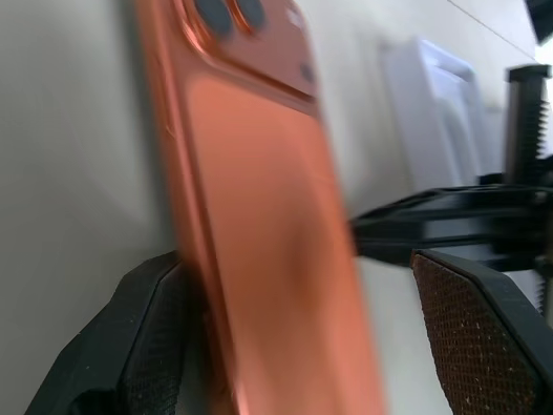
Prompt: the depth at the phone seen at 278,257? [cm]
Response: 10.7 centimeters.

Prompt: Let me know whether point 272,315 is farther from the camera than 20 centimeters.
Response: No.

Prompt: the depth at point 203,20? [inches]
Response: 4.0 inches.

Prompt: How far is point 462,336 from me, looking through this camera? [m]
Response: 0.077 meters.

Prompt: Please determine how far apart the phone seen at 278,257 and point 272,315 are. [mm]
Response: 16 millimeters.

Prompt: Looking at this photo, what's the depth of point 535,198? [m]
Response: 0.146 meters.

